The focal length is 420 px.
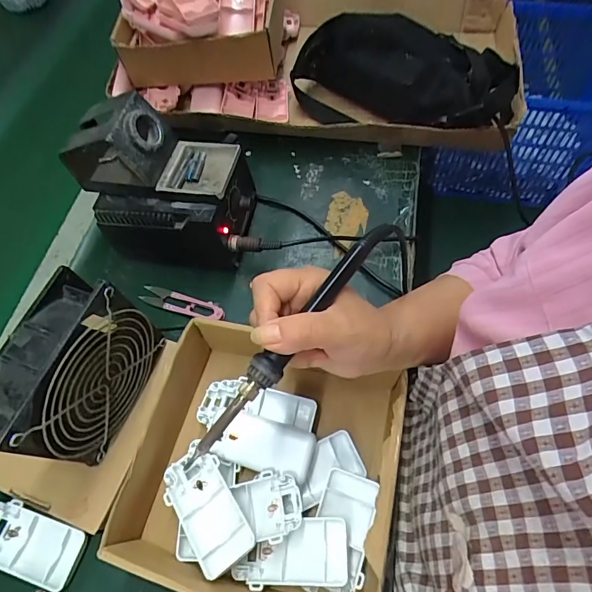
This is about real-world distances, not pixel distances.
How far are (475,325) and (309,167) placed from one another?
0.341 metres

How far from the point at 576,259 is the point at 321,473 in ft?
0.858

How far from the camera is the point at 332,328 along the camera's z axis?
0.865 ft

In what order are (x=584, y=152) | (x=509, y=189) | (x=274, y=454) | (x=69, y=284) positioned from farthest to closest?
(x=509, y=189) > (x=584, y=152) > (x=274, y=454) > (x=69, y=284)

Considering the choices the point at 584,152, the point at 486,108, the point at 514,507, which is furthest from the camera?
the point at 584,152

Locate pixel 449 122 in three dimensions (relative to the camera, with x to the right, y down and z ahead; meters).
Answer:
(0.184, -0.208, 0.500)

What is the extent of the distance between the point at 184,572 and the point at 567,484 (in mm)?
275

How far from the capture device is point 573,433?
0.674 feet

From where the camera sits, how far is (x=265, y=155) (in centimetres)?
56.1

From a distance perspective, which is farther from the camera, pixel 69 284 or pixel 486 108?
pixel 486 108

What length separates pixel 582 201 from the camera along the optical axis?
0.268 m

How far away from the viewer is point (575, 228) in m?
0.251

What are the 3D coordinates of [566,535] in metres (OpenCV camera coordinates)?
(0.138, 0.121, 0.212)

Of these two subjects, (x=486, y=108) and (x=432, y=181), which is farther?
(x=432, y=181)

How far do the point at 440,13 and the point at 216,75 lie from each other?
0.370 m

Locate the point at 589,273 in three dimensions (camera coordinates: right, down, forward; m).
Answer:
(0.171, -0.013, 0.243)

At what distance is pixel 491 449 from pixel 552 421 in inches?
2.25

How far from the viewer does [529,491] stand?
235mm

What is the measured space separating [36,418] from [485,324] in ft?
0.987

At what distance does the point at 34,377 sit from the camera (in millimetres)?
261

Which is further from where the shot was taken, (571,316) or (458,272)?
(458,272)

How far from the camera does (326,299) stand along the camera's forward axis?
0.282 metres

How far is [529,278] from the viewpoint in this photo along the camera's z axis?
0.265 metres
